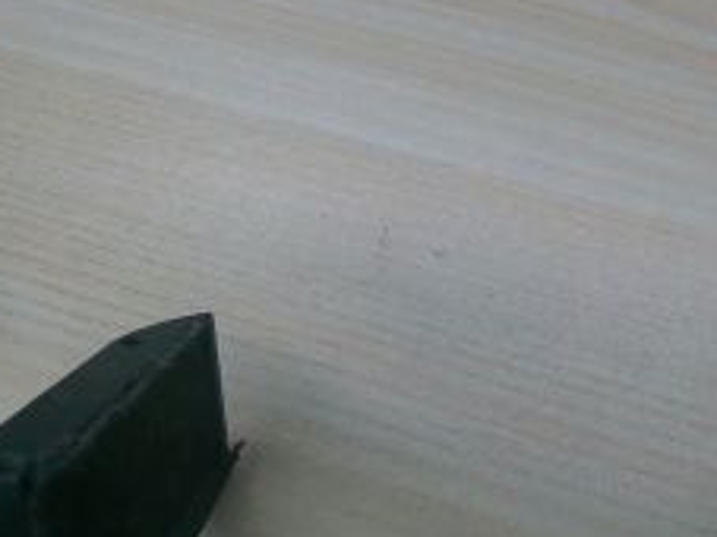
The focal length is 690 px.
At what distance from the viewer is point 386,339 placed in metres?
0.11

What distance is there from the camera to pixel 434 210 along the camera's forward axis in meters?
0.12

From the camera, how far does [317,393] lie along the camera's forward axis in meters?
0.11

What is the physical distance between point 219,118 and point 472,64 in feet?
0.17

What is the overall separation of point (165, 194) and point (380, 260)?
42 millimetres

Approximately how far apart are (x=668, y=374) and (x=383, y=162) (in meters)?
0.06

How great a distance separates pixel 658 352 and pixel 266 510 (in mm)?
64

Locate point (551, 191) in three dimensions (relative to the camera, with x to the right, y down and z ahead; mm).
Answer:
(35, -14, 120)

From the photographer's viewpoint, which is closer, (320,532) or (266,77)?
(320,532)

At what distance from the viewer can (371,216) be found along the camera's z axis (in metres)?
0.12

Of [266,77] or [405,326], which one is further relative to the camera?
[266,77]

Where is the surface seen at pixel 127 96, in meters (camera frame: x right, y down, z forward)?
(-0.044, -0.034, 0.145)

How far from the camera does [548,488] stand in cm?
9.5

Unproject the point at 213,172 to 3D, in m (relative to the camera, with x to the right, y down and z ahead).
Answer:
(-0.026, -0.018, 0.133)

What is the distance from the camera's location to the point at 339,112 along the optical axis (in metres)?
0.14

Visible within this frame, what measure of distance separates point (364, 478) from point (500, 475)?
0.02 metres

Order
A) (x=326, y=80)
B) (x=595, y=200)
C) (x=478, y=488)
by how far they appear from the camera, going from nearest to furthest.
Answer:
(x=478, y=488) < (x=595, y=200) < (x=326, y=80)

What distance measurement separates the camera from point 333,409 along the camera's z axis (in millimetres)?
107

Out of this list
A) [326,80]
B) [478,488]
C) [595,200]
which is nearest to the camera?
[478,488]

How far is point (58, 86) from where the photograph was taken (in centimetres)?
14.9

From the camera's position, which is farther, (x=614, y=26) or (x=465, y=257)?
(x=614, y=26)

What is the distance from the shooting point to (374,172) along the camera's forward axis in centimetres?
12.8

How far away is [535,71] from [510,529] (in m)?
0.09
